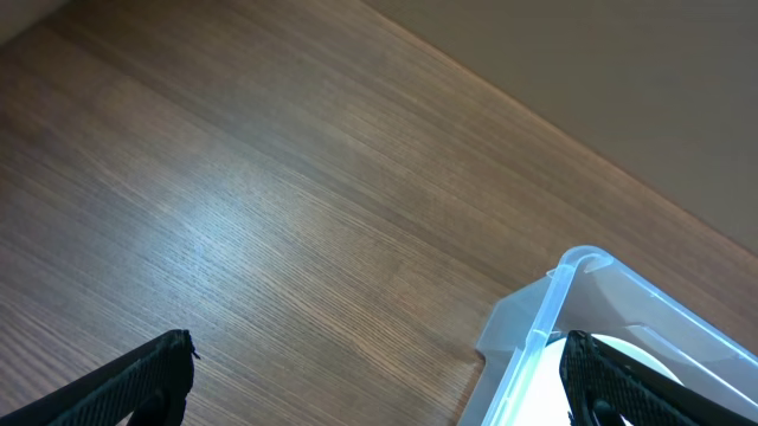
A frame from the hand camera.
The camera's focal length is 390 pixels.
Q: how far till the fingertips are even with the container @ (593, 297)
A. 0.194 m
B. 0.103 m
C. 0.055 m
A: A. 0.194 m
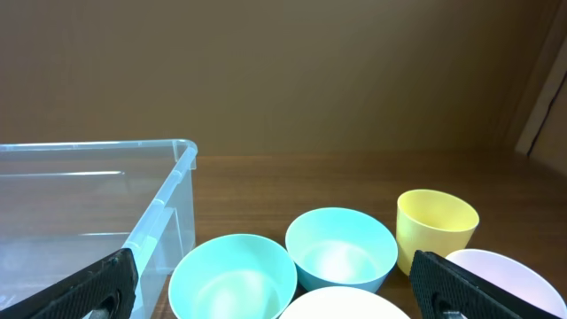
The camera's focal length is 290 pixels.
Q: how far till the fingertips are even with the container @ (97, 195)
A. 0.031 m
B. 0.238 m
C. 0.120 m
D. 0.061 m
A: B. 0.238 m
